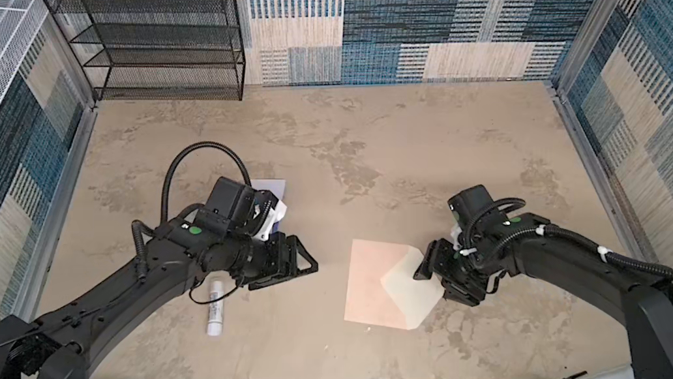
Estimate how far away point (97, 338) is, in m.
0.462
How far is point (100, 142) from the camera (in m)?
1.137
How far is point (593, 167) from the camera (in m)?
1.126
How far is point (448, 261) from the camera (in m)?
0.809
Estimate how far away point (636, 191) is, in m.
1.007
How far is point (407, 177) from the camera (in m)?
1.045
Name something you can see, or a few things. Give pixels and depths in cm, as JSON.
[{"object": "black wire shelf rack", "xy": [142, 25], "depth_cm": 111.7}]
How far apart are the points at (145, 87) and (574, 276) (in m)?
1.024
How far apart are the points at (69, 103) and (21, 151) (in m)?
0.228
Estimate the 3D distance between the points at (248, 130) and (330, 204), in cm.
27.8
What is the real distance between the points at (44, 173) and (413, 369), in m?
0.838
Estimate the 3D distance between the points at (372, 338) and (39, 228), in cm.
72.2
